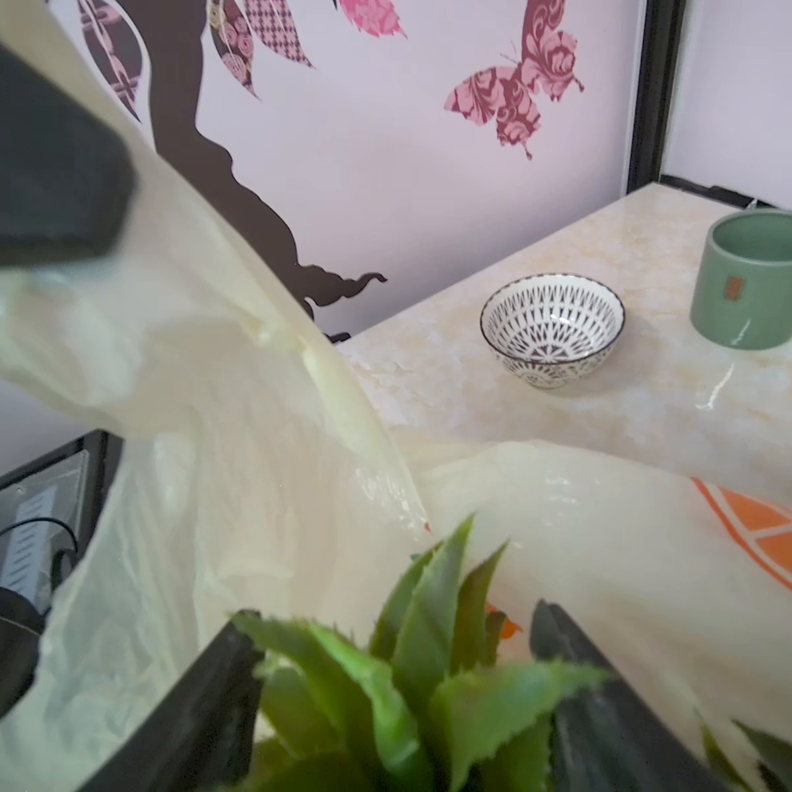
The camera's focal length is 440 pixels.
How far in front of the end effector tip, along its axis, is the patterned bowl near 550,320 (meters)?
Approximately 0.339 m
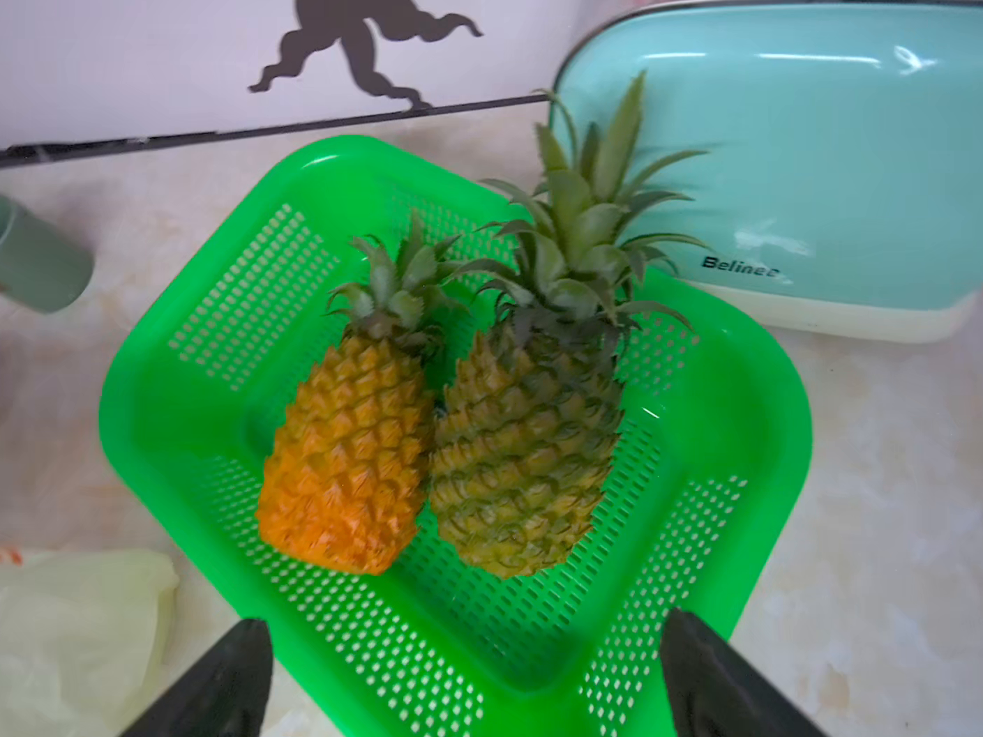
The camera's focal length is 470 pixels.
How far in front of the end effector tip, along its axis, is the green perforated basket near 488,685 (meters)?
Approximately 0.113 m
